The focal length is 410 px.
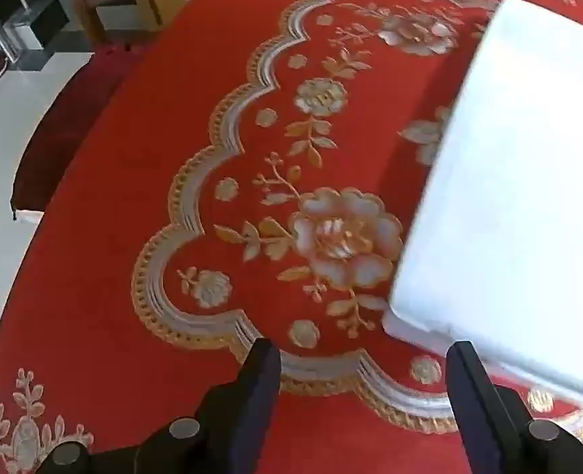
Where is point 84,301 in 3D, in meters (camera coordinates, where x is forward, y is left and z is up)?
(0.181, 0.101, -0.029)

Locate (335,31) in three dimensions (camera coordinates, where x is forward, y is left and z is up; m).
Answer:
(0.236, -0.023, 0.129)

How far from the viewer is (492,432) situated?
72 mm

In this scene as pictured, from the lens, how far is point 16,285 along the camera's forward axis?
0.190m

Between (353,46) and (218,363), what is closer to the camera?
(218,363)

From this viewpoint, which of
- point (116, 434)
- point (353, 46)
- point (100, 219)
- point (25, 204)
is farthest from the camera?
point (25, 204)

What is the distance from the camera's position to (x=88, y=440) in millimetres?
154

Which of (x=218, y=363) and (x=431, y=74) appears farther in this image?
(x=431, y=74)

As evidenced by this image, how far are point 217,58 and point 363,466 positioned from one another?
231 millimetres

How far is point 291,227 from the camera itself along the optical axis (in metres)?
0.183

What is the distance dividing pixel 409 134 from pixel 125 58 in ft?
2.482

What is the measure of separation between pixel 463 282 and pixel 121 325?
0.151 metres

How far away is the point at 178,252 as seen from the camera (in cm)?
18.5

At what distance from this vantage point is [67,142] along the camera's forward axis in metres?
0.671

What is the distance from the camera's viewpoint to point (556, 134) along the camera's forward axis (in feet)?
0.609

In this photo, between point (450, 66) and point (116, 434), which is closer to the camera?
point (116, 434)

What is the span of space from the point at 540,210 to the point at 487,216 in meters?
0.029

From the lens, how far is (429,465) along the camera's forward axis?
0.135 m

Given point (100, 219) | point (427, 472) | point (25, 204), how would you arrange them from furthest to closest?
point (25, 204), point (100, 219), point (427, 472)

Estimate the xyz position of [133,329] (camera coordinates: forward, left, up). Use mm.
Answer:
(172, 71, -40)

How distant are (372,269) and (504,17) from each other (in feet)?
0.536

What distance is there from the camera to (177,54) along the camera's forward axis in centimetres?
24.4

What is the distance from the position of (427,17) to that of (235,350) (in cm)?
23.3
